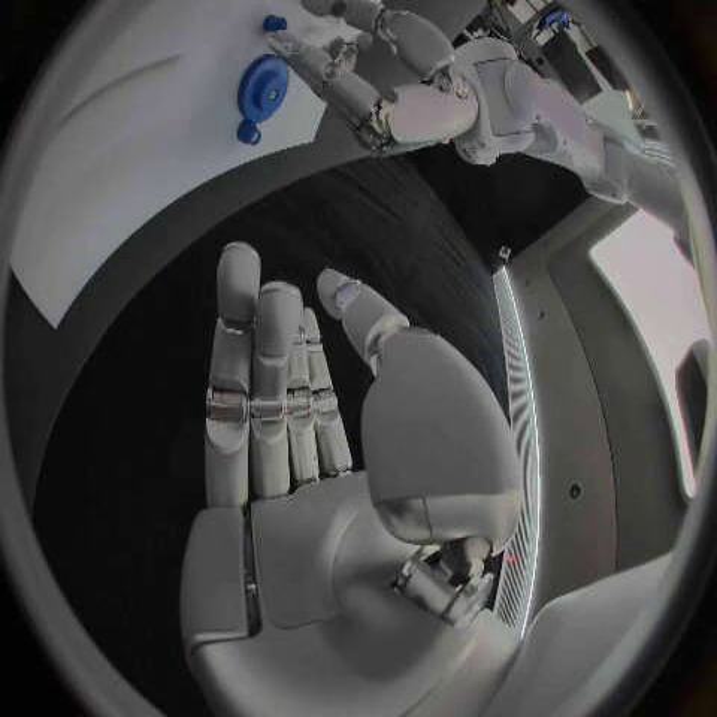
estimated depth of point 456,190 = 194cm
point 490,253 range from camera = 230cm
deeper of point 447,314 and point 286,241 = point 447,314
camera-to-point 312,181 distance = 93cm
camera range to point 368,265 = 99cm
